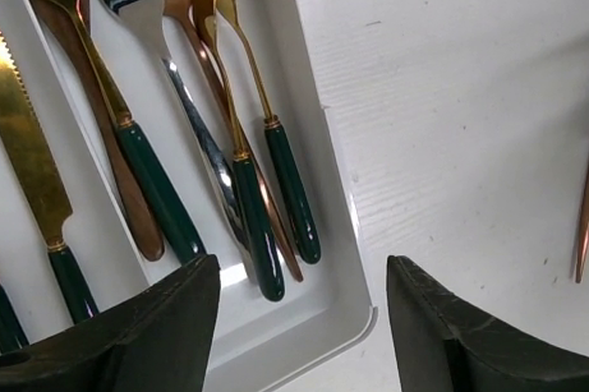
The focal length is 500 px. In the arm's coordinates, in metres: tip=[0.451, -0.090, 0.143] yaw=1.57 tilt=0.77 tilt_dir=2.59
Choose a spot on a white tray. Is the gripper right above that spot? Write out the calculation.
White tray: at (266, 344)
Spot straight below the gripper: (199, 190)
Offset right in the image ≈ 0.033 m
Offset up in the image ≈ -0.096 m
Image right, in the arm's axes = (cos(yaw), sin(yaw)) = (cos(1.57), sin(1.57)) = (0.001, 1.000)
Image up, in the arm's axes = (-sin(yaw), cos(yaw)) = (-1.000, 0.001)
Move = offset right * image right + offset up * image up = 0.033 * (0.001, 1.000) + (-0.096) * (-1.000, 0.001) = (0.096, 0.033) m
Target = tip + move = (0.451, -0.090) + (0.096, 0.033) = (0.547, -0.057) m
Distance to move = sqrt(0.096^2 + 0.033^2) = 0.102 m
Lined up (within 0.02 m)? 0.102 >= 0.02, so no
